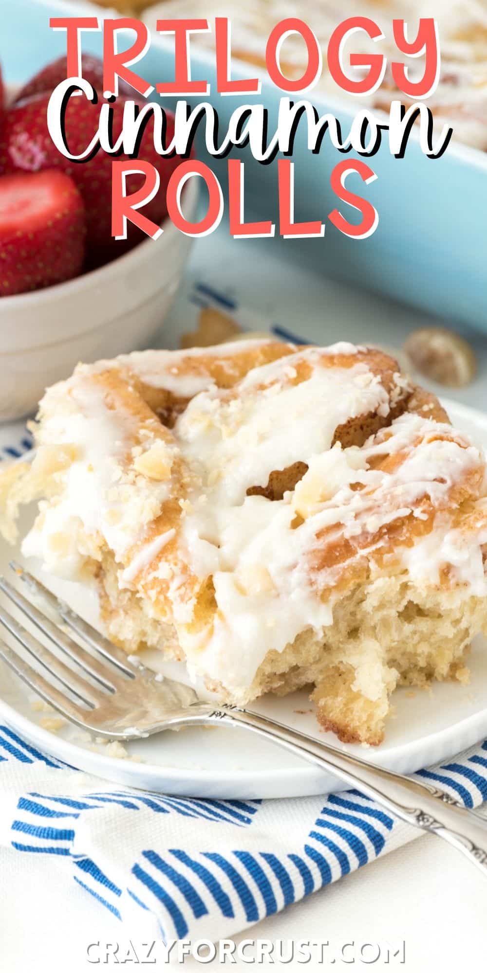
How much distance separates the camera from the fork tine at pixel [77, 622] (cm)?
38.5 cm.
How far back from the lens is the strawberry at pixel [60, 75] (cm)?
48.7 cm.
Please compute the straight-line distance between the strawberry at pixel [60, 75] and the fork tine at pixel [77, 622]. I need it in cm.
18.6 cm.
